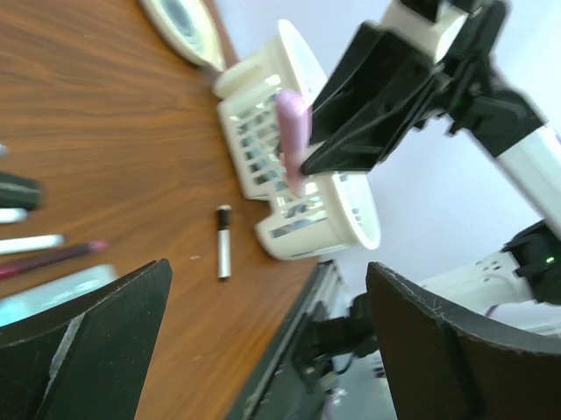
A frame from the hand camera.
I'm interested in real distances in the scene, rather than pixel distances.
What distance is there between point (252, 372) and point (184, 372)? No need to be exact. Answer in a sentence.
In the real scene, point (252, 372) and point (184, 372) are separated by 5 in, point to point.

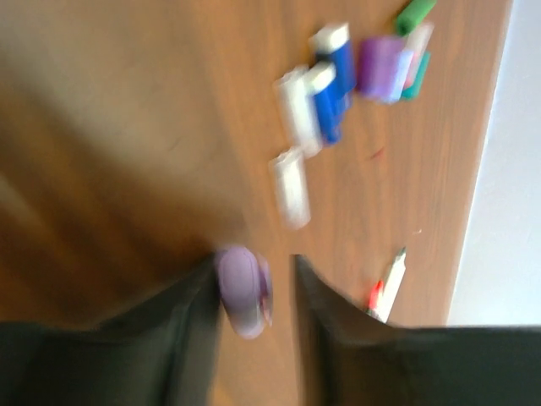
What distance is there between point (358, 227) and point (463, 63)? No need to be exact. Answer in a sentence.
In the real scene, point (358, 227) and point (463, 63) are separated by 8 in, point to point.

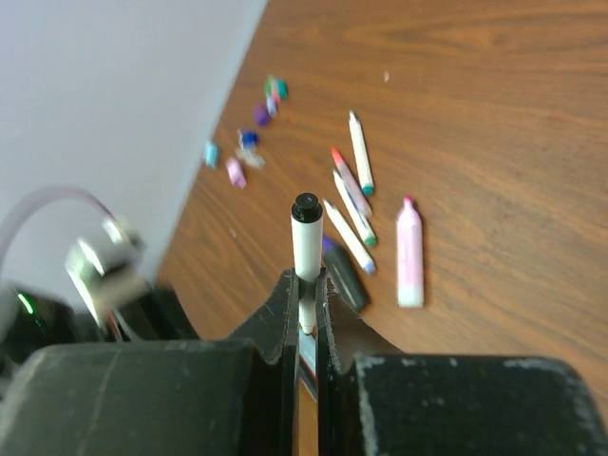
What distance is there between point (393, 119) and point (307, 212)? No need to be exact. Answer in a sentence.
In the real scene, point (393, 119) and point (307, 212) are separated by 13 in, point to point.

